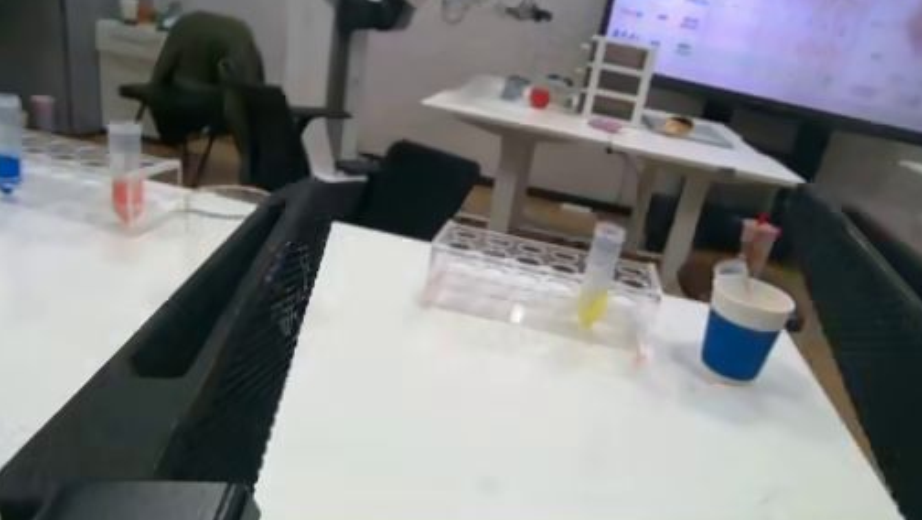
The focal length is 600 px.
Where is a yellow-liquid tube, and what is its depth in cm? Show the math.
Position in the image: (600, 279)
Opposite edges: (583, 325), (612, 224)
Size in the image = sqrt((612 - 583)**2 + (325 - 224)**2) = 105 px
True size ~ 10.9 cm
Depth = focal length * true size / size in the image = 600 * 10.9 / 105 = 62.3 cm
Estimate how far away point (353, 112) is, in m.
2.426
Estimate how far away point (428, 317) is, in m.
0.611
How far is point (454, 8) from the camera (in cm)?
184.9
